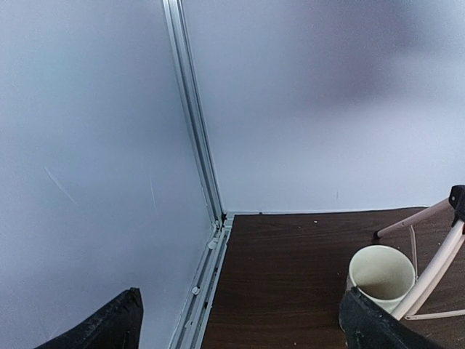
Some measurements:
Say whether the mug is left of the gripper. no
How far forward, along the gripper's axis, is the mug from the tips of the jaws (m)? 0.157 meters
